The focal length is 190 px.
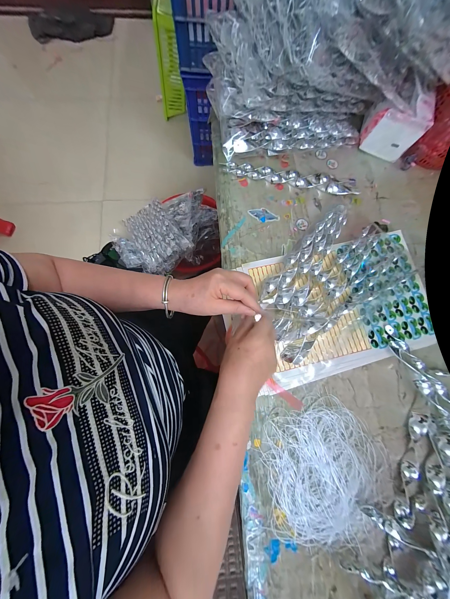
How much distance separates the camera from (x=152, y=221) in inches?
31.67

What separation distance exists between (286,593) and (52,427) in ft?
1.35

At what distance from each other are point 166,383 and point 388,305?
41.7 cm

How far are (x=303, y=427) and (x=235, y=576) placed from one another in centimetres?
48.9

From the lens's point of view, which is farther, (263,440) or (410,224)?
(410,224)

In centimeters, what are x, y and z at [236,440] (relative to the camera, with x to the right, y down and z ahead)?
(1.3, 15.9, 21.3)

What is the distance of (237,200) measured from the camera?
40.5 centimetres

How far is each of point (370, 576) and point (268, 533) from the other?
0.15 metres

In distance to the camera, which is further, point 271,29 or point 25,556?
point 271,29

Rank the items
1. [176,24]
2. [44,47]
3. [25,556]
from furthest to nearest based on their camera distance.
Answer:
[44,47], [176,24], [25,556]

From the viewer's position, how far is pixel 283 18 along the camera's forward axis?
0.28 m

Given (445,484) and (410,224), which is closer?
(445,484)

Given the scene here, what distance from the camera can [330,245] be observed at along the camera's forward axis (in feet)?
1.23

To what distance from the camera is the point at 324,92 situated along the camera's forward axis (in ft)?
1.26

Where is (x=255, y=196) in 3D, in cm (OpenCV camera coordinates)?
(6.6, -22.3, 41.1)

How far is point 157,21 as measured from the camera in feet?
3.43

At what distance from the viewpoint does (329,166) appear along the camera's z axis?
441 millimetres

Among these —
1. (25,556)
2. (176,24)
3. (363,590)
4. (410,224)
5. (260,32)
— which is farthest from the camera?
(176,24)

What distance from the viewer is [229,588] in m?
0.44

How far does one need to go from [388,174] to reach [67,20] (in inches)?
101.16

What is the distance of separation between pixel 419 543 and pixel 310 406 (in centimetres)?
22.5

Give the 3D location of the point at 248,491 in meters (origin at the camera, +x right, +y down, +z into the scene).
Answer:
(0.037, 0.301, 0.297)

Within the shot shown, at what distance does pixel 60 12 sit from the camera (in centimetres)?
143.8
